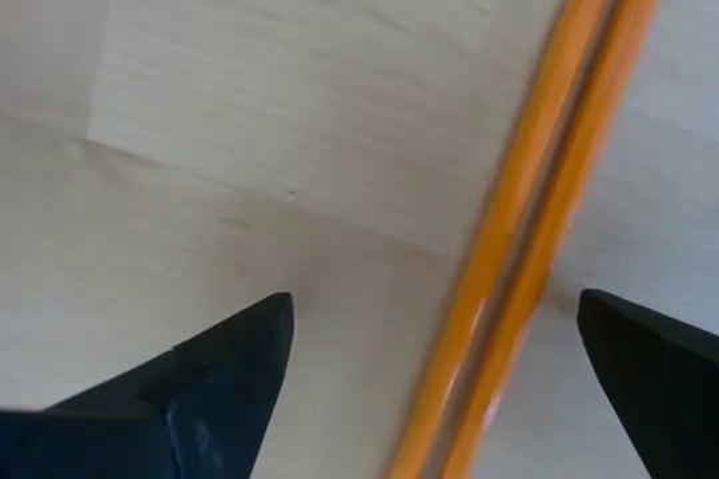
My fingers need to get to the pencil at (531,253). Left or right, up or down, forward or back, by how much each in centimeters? It's 2.3 centimetres right, 1.3 centimetres up and 0.8 centimetres forward.
